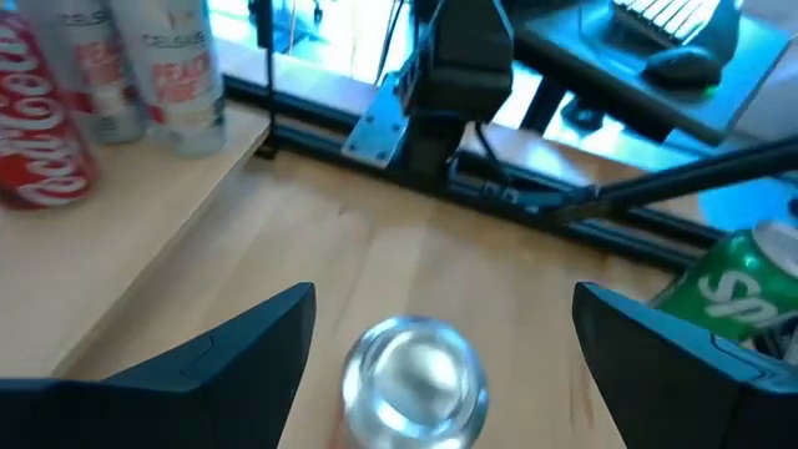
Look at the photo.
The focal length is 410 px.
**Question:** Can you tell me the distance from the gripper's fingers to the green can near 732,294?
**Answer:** Estimated at 29.3 centimetres.

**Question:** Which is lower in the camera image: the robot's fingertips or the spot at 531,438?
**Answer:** The spot at 531,438 is lower in the camera image.

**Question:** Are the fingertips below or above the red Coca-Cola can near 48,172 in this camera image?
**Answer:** The fingertips appear below the red Coca-Cola can near 48,172 in the camera image.

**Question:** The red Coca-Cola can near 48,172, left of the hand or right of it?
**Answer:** Looks like left.

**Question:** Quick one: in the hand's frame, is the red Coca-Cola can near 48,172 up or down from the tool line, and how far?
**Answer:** Approximately 0.3 centimetres up.

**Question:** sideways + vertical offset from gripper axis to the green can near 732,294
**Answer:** Move 22.9 centimetres right and 8.8 centimetres down.

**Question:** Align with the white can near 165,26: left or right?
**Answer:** Left, I think.

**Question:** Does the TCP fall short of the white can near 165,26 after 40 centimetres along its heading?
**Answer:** no

